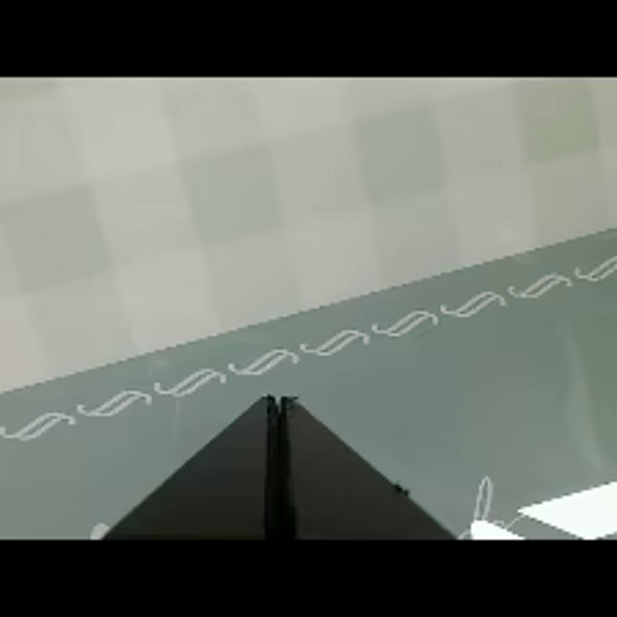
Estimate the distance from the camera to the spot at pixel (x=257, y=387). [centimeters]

approximately 31.4 cm

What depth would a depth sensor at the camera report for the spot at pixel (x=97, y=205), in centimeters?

approximately 28.9 cm

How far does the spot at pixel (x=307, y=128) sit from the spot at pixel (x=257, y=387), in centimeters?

approximately 12.2 cm

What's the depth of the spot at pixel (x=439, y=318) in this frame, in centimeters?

approximately 32.3 cm

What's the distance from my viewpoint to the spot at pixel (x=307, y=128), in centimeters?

approximately 29.7 cm

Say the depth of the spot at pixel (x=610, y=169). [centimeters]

approximately 32.5 cm

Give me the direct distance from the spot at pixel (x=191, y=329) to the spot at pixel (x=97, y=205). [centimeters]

approximately 6.9 cm

